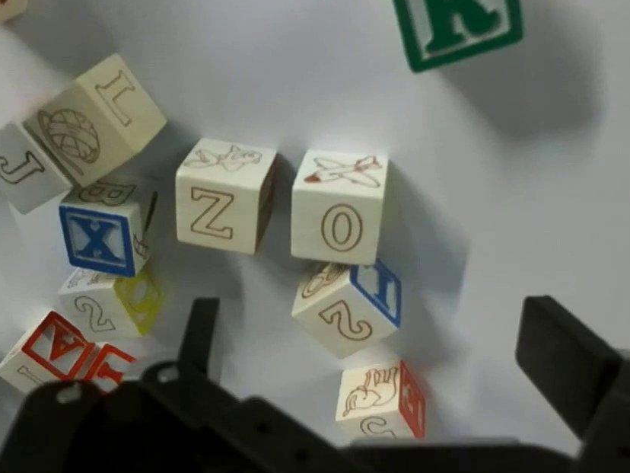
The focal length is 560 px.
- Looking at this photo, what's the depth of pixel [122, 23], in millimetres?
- ~201 millimetres
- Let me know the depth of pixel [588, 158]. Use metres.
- ~0.203 metres
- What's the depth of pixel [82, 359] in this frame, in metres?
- ~0.290 metres
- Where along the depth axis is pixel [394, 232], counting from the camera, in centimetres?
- ~23.3 centimetres
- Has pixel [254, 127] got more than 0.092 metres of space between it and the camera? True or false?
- True
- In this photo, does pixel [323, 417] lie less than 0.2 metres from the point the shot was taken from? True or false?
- False
